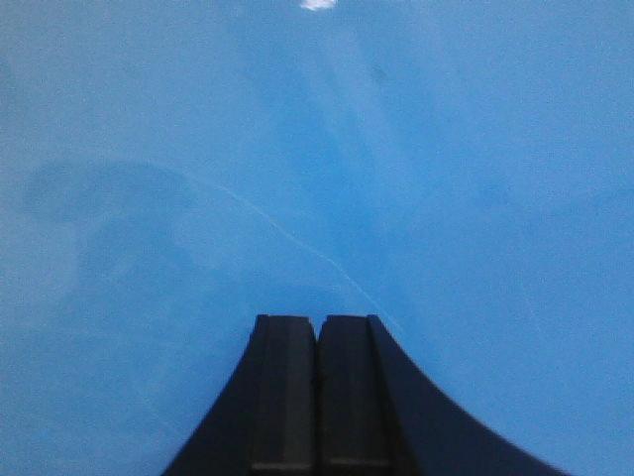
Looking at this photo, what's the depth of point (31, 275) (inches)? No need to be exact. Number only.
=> 6
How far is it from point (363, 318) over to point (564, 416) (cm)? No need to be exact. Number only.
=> 10
